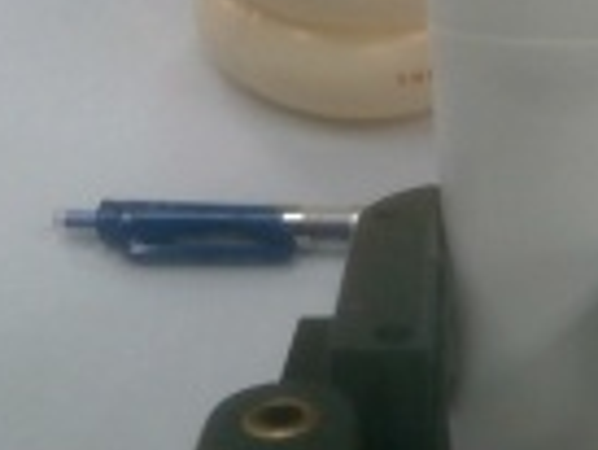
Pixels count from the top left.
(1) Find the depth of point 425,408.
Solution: Roughly 7 centimetres
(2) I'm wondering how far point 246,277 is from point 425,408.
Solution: Roughly 17 centimetres
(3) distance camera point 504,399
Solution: Roughly 8 centimetres
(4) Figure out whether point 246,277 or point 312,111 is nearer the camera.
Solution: Point 246,277
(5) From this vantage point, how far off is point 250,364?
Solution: Roughly 22 centimetres
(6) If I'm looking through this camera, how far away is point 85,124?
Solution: Roughly 28 centimetres
